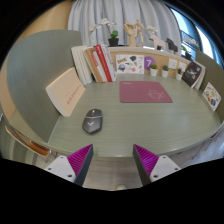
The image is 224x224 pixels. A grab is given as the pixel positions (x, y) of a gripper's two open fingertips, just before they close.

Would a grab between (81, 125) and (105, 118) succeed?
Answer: Yes

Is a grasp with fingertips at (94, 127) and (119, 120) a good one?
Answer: No

